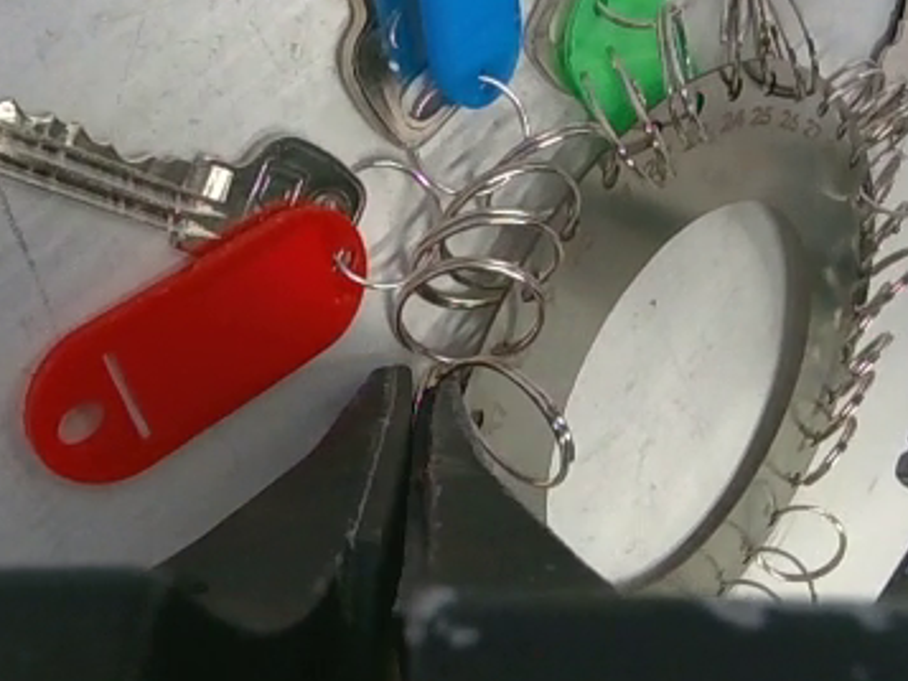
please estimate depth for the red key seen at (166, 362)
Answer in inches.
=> 4.7
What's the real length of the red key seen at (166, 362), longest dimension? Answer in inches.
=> 1.9
